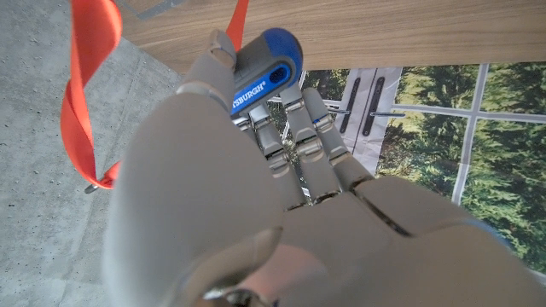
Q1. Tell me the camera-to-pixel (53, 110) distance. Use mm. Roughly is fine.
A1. 563

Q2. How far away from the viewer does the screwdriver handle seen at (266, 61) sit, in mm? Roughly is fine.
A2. 106

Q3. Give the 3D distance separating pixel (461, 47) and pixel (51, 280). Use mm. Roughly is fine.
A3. 1210

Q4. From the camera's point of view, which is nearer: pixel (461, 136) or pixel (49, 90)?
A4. pixel (461, 136)

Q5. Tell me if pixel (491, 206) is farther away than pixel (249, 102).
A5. Yes.

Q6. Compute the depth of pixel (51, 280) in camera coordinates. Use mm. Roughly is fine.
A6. 635

